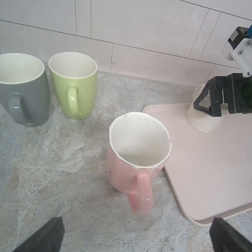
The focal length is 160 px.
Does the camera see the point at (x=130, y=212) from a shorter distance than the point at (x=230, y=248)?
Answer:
no
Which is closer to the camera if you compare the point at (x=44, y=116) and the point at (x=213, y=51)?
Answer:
the point at (x=44, y=116)
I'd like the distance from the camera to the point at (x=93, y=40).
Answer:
approx. 45.8 centimeters
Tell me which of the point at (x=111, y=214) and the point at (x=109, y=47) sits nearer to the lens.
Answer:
the point at (x=111, y=214)
